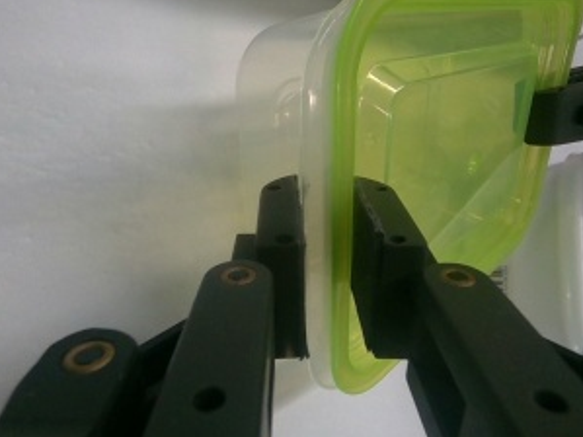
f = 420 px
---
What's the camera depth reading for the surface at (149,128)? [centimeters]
13.4
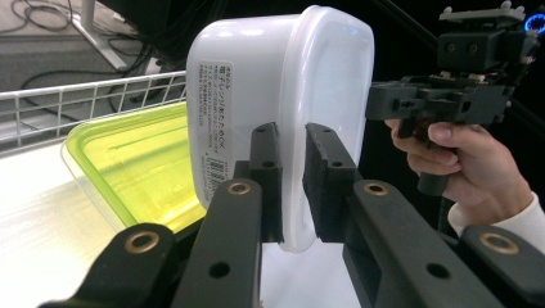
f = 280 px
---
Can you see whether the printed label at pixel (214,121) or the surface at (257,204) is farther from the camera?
printed label at pixel (214,121)
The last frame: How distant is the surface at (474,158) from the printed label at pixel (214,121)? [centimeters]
22.8
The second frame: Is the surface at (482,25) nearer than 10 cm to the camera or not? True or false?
False.
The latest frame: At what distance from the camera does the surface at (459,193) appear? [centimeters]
27.7
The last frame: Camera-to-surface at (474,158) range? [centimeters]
24.3
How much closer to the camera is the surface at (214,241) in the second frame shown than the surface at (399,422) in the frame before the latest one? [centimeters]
12.7
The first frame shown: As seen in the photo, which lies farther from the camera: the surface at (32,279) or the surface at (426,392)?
surface at (32,279)
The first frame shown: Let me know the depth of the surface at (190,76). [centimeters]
14.6
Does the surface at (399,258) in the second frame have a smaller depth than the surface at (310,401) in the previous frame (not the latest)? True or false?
True.
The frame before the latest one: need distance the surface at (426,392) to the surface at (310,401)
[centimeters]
8.9
